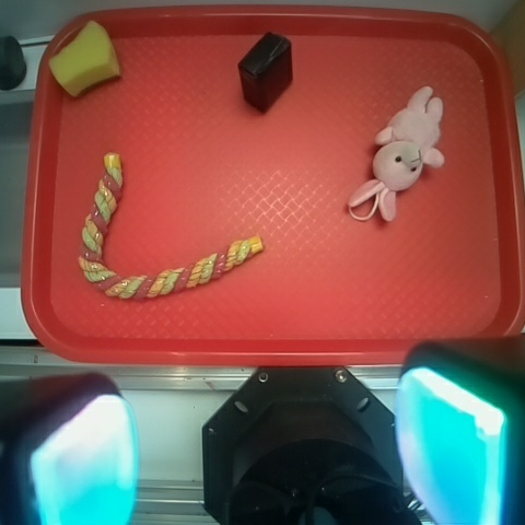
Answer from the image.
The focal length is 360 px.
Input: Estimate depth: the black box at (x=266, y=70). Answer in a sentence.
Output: Its depth is about 25.4 centimetres.
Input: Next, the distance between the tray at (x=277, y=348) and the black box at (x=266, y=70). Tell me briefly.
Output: About 20.4 centimetres.
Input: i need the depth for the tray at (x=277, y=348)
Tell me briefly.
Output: Depth: 27.5 centimetres.
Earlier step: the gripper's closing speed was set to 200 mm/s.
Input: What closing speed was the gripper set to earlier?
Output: 200 mm/s
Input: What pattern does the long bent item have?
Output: It has twisted, multicoloured stripes spiralling along its length, like a rope.
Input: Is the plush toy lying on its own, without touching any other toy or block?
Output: Yes, it is
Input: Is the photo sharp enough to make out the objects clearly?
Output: Yes, fairly sharp
